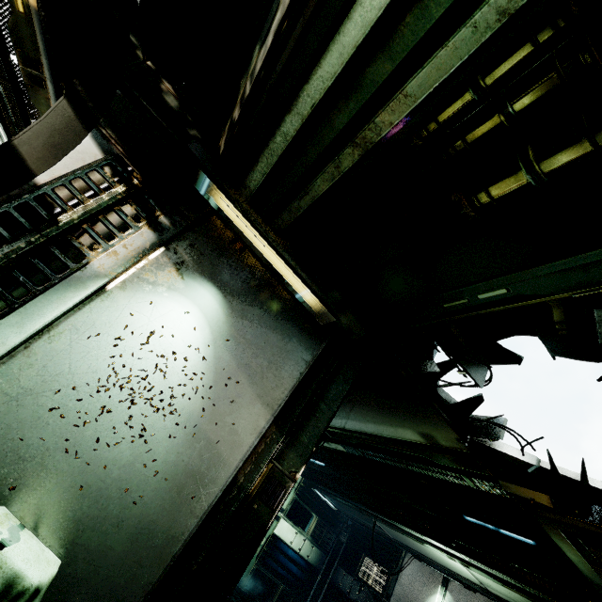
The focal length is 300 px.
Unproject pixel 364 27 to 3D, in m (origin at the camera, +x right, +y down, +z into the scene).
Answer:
(0.26, -1.12, 1.23)

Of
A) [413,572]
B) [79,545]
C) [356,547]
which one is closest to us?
[79,545]

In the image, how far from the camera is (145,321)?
2162 mm

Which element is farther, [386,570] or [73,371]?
[386,570]

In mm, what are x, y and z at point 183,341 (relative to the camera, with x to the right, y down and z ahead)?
(-880, 307, 2262)

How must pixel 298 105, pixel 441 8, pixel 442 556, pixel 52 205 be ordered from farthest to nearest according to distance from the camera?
1. pixel 442 556
2. pixel 52 205
3. pixel 298 105
4. pixel 441 8

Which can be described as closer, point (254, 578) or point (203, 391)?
point (203, 391)

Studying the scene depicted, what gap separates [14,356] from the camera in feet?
5.80

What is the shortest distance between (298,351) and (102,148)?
88.0 inches

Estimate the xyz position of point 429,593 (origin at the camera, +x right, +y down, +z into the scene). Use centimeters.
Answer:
(427, 971, 1001)

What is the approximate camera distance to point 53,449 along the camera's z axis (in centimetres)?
176

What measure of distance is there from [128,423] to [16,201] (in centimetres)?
161

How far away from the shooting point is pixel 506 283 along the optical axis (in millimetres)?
2094

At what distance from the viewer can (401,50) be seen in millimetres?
1211

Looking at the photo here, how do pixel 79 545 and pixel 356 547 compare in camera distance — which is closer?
pixel 79 545

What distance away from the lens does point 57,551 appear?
1.67m

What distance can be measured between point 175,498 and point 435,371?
2740 millimetres

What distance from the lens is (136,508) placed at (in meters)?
1.89

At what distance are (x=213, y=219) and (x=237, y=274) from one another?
521mm

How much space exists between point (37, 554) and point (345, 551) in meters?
16.0

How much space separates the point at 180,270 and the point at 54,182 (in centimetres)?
99

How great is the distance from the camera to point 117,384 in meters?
1.99

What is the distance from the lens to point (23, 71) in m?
5.57
